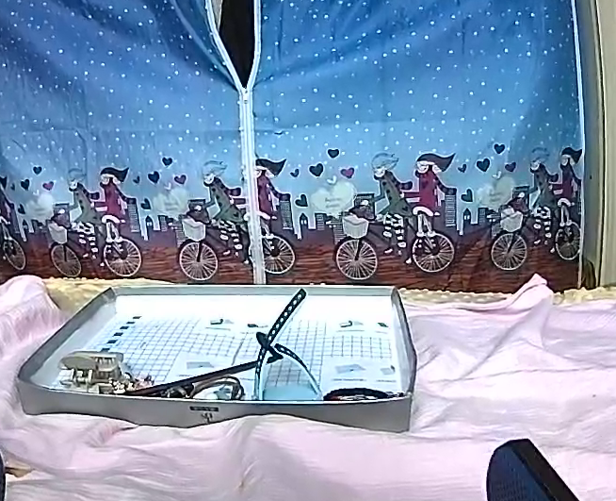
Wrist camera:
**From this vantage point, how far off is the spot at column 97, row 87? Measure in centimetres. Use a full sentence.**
The spot at column 97, row 87 is at a depth of 127.2 cm.

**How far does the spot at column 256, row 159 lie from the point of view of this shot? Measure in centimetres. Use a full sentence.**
In camera coordinates, the spot at column 256, row 159 has a depth of 125.7 cm.

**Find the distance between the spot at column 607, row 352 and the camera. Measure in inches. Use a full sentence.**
Seen from the camera, the spot at column 607, row 352 lies at a depth of 19.9 in.

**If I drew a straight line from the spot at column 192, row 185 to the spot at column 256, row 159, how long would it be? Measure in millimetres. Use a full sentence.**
The spot at column 256, row 159 lies at a distance from the spot at column 192, row 185 of about 160 mm.

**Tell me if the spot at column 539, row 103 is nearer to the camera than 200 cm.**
yep

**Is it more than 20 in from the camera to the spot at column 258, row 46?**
yep

